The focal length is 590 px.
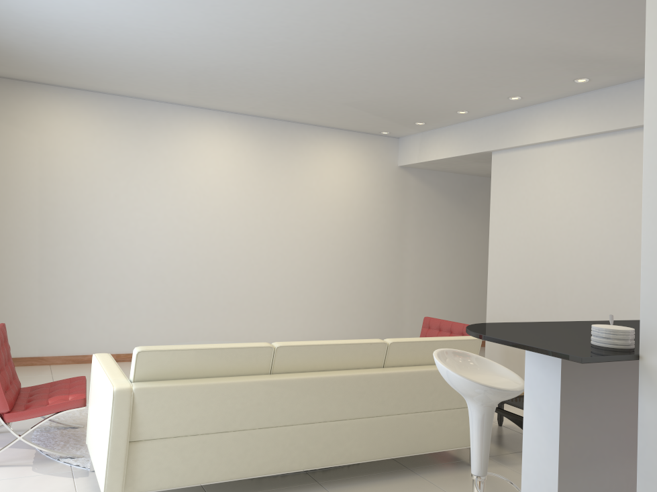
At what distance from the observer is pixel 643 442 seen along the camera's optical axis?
194 centimetres

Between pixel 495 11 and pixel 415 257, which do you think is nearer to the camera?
pixel 495 11

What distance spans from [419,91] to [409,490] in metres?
4.01

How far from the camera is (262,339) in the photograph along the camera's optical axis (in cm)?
800

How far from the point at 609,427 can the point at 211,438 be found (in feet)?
6.60

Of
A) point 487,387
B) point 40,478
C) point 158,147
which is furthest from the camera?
point 158,147

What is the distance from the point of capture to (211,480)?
341 cm

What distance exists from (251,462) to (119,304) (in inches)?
166

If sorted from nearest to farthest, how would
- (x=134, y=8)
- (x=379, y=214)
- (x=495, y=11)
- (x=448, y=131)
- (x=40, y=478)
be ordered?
(x=40, y=478) → (x=495, y=11) → (x=134, y=8) → (x=448, y=131) → (x=379, y=214)

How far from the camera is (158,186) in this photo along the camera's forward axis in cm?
731

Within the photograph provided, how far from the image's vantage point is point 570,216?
20.3 ft

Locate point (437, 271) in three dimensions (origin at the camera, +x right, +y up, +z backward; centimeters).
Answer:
(171, -40, -931)

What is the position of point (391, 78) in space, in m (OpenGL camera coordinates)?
(0.62, 1.66, -5.78)

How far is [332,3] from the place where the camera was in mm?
4041

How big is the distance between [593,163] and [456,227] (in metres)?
3.61

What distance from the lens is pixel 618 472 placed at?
2.58 m

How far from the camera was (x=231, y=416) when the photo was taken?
3367mm

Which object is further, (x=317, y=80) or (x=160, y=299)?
(x=160, y=299)

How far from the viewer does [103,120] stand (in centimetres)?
699

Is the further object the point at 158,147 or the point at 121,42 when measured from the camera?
the point at 158,147

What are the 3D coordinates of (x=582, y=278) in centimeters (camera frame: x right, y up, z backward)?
(257, -33, -604)

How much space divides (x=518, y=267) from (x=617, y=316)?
1.34 metres

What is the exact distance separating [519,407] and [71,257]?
5131mm
